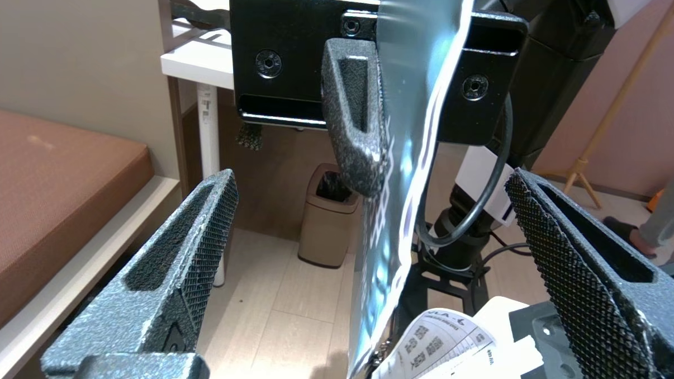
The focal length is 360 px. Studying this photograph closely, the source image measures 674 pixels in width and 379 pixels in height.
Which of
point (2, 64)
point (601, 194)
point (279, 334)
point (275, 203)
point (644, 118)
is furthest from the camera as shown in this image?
point (601, 194)

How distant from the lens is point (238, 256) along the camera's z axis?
1232 millimetres

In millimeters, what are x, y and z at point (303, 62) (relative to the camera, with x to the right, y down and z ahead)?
(-14, -53, 153)

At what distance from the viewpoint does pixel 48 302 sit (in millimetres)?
571

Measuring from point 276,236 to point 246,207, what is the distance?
19.8 centimetres

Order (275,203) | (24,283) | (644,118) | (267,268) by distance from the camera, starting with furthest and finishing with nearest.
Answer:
(644,118), (275,203), (267,268), (24,283)

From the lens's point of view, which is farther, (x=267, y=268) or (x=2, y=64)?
(x=267, y=268)

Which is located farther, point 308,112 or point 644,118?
point 644,118

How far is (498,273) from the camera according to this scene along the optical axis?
4.669 feet

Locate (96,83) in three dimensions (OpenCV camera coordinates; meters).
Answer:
(-0.486, -0.215, 0.743)

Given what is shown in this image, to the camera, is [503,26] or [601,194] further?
[601,194]

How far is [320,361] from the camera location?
100.4 cm

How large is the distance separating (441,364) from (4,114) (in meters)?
0.994

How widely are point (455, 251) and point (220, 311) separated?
0.775 metres

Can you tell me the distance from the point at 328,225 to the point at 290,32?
98.5cm

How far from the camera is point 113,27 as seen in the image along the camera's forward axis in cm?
67.0

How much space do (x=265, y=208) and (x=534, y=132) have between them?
1.148 meters

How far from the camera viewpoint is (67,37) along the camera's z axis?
695mm

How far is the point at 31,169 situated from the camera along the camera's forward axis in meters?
0.673

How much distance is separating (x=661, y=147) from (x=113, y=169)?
2449 millimetres

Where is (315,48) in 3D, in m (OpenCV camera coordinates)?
(-0.009, -0.058, 0.150)

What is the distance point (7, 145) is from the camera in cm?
71.5

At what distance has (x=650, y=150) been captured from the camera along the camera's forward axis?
1898mm
